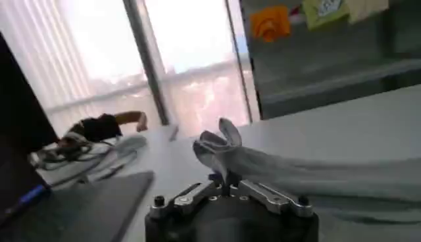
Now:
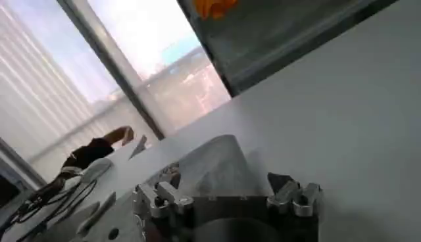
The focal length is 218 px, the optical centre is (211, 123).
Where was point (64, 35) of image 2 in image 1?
[109, 9]
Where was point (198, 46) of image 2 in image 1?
[231, 59]
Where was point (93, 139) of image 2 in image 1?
[104, 114]
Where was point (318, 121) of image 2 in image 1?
[388, 154]
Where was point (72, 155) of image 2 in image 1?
[80, 123]
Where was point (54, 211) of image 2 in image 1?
[90, 168]
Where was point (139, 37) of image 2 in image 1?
[179, 34]
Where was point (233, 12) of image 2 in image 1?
[275, 39]
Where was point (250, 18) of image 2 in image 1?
[287, 50]
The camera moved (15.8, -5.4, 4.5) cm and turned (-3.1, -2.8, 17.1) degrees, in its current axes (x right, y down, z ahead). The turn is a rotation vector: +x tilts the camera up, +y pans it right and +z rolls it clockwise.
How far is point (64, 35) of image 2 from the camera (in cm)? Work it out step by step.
Match in image 1: (109, 9)
Lens distortion: small
With the camera's turn undone = (109, 9) rotated by (3.1, 2.8, -17.1) degrees = (89, 31)
Parallax in x = 89 - 64 = 25 px
Pixels from centre = 89 - 211 = -122 px
Depth = (focal length * move right - pixels from centre * move ahead) / parallax = (218 * 15.8 - (-122) * 4.5) / 25 = (3444.4 - (-549)) / 25 = 3993.4 / 25 = 159.7 cm
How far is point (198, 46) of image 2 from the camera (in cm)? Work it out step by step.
Match in image 1: (231, 59)
Lens distortion: small
With the camera's turn undone = (231, 59) rotated by (3.1, 2.8, -17.1) degrees = (220, 41)
Parallax in x = 220 - 198 = 22 px
Pixels from centre = 220 - 211 = 9 px
Depth = (focal length * move right - pixels from centre * move ahead) / parallax = (218 * 15.8 - 9 * 4.5) / 22 = (3444.4 - 40.5) / 22 = 3403.9 / 22 = 154.7 cm
